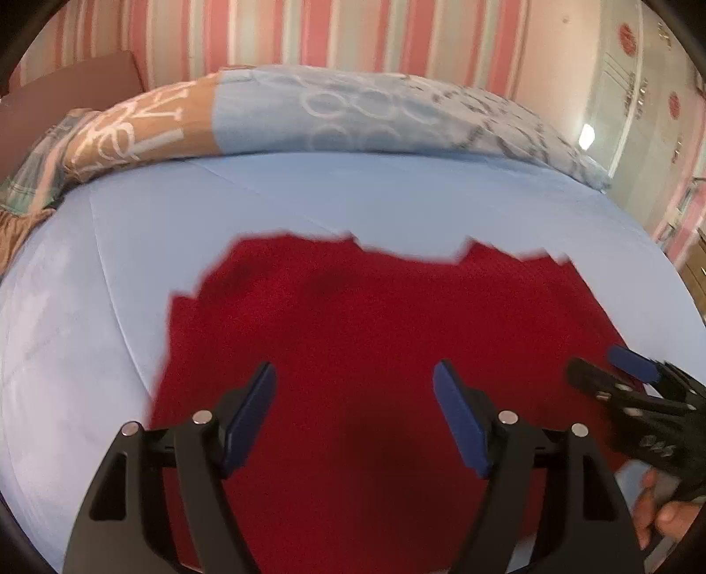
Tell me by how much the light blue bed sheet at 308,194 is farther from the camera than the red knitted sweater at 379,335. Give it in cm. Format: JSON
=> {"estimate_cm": 19}
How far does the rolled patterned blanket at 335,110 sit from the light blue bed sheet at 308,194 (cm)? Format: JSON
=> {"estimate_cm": 23}
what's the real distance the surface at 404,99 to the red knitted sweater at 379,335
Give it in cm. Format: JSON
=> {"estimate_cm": 53}
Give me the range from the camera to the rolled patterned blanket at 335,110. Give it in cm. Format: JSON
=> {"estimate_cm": 45}
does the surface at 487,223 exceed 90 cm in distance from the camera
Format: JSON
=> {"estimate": false}
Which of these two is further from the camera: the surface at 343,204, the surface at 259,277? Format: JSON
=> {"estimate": "surface at 343,204"}
